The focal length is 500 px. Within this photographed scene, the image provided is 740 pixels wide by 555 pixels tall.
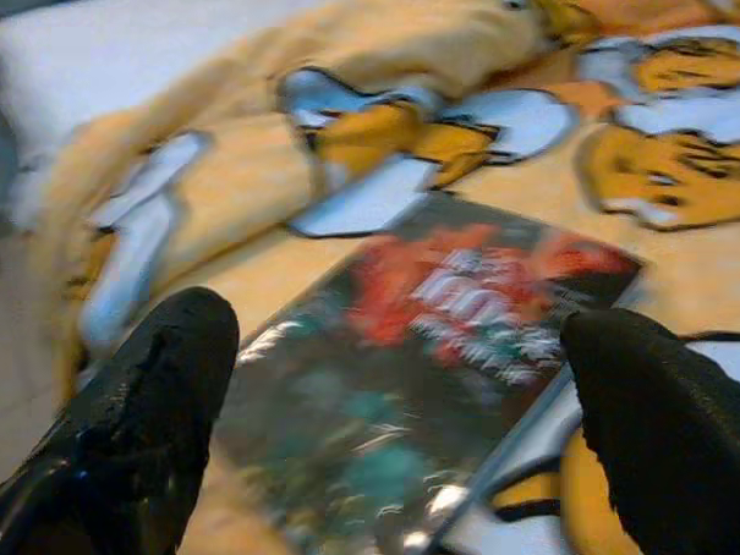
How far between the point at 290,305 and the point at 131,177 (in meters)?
0.21

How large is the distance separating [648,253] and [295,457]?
0.722 ft

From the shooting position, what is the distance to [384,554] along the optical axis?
0.612 feet

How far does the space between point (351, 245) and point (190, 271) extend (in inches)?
4.13

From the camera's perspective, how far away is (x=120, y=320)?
11.94 inches

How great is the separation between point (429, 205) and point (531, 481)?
18.3cm

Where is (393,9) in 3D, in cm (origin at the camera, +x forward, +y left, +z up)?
(42.5, -2.0, 23.1)

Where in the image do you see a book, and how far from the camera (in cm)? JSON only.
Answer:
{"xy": [431, 356], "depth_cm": 24.1}

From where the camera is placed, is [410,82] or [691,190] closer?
[691,190]

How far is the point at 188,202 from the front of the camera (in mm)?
332

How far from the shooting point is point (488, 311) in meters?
0.25

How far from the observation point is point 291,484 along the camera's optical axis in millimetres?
217

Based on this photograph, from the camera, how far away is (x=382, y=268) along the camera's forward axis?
0.29 metres

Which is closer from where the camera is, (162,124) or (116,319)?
(116,319)

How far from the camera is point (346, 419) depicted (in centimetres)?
22.9

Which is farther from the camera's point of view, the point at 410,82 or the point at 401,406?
the point at 410,82

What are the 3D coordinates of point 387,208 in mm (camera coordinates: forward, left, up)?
(346, -12, 48)

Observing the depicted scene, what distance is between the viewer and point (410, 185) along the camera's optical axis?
36.0 centimetres
